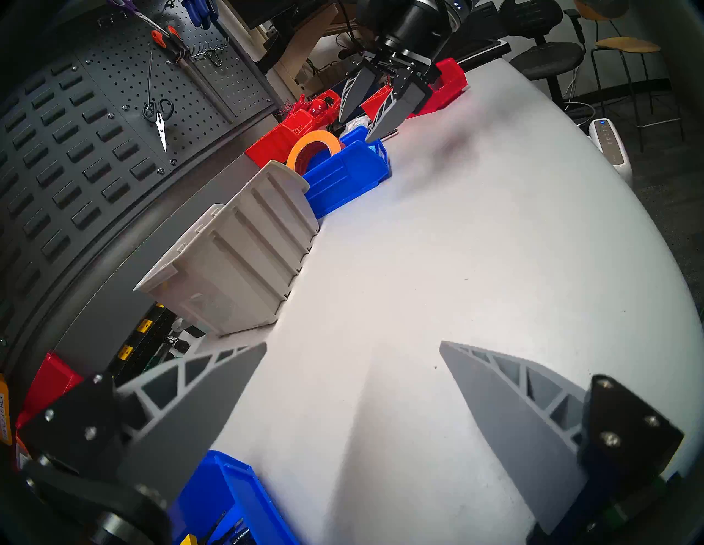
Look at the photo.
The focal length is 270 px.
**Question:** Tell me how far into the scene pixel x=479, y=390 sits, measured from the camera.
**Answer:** about 8.4 centimetres

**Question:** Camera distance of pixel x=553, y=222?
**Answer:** about 18.1 centimetres

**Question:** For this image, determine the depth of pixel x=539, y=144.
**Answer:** about 25.4 centimetres

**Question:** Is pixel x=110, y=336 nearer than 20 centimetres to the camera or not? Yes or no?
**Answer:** no

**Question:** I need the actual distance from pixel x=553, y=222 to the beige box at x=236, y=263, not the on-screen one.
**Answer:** about 28.9 centimetres

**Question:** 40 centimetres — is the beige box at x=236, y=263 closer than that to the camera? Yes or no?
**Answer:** yes

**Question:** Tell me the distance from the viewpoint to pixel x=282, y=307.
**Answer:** about 32.0 centimetres

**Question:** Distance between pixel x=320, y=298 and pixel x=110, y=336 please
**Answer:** about 35.4 centimetres

